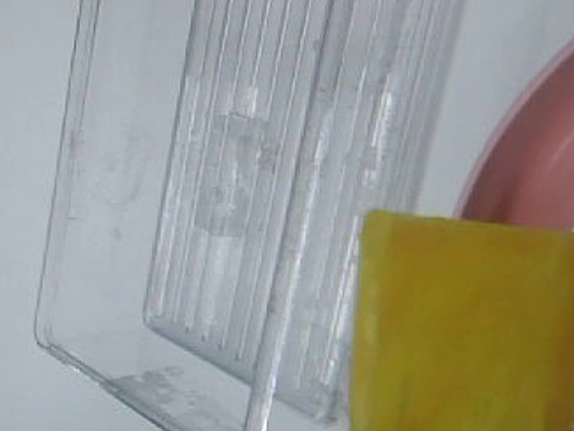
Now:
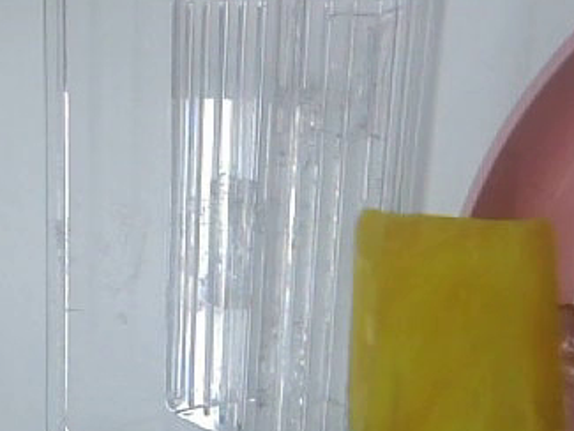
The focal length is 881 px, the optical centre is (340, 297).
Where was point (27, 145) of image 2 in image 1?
[23, 64]
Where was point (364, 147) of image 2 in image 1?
[379, 101]
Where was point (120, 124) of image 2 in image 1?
[132, 54]
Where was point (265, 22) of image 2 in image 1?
out of view
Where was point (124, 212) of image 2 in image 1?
[129, 137]
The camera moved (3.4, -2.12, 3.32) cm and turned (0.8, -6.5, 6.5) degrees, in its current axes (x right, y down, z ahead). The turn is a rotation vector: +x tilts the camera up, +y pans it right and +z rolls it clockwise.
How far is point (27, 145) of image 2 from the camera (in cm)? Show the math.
Match in image 1: (23, 64)
Lens distortion: small
With the camera's turn undone = (23, 64) rotated by (-0.8, 6.5, -6.5) degrees = (110, 115)
Shift in x = 110 - 27 = 83 px
Pixels from centre = 110 - 340 = -230 px
Depth = (focal length * move right - pixels from centre * move ahead) / shift = (881 * 3.4 - (-230) * 3.32) / 83 = (2995.4 - (-763.6)) / 83 = 3759 / 83 = 45.3 cm
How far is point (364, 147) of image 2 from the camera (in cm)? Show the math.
Match in image 1: (379, 101)
Lens distortion: small
With the camera's turn undone = (379, 101) rotated by (-0.8, 6.5, -6.5) degrees = (458, 103)
Shift in x = 458 - 364 = 94 px
Pixels from centre = 458 - 340 = 118 px
Depth = (focal length * move right - pixels from centre * move ahead) / shift = (881 * 3.4 - 118 * 3.32) / 94 = (2995.4 - 391.76) / 94 = 2603.64 / 94 = 27.7 cm
